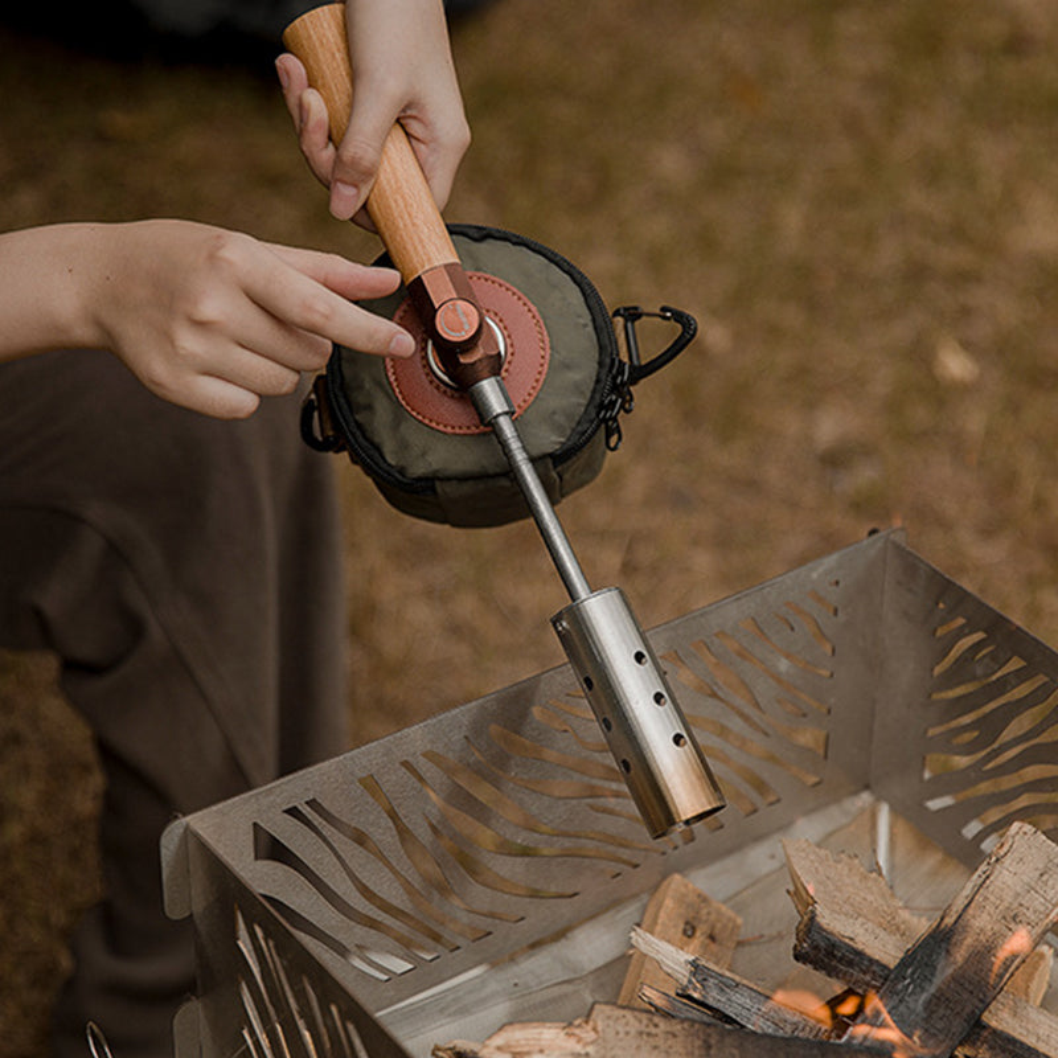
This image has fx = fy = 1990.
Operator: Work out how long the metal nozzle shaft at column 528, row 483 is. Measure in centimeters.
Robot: 9.8
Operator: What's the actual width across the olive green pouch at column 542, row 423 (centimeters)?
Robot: 12.9
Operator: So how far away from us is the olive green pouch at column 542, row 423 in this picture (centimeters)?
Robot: 85.8
